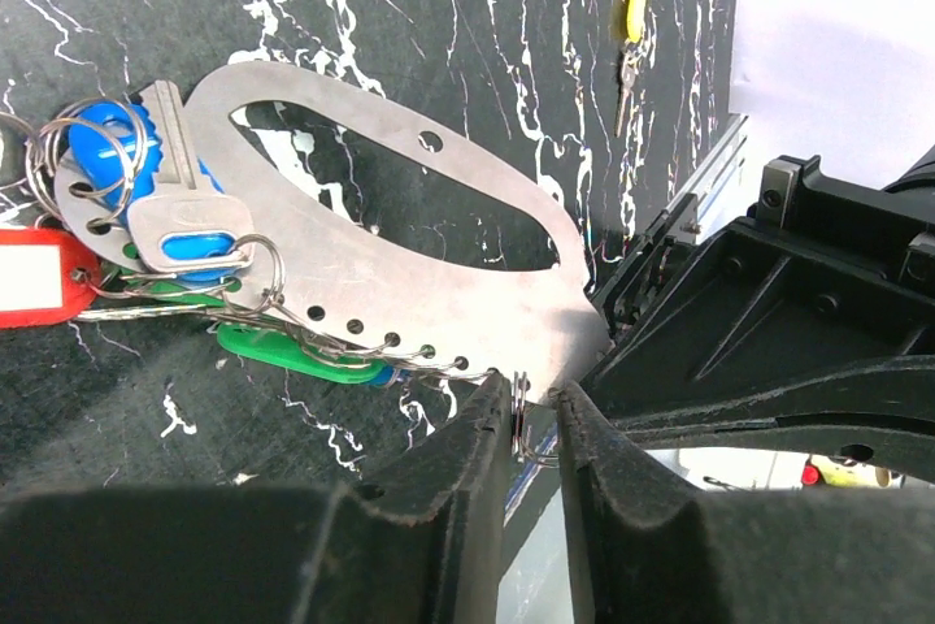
From this vantage point, how far off is the keys seen at (182, 195) in inches? Answer: 4.9 in
What about the red tag seen at (39, 273), within 3 in of the jaw tips? True or false? Answer: false
How far left or right should I steer the arm to line up with the keys seen at (182, 195) in inches? Answer: 3.1 in to the left
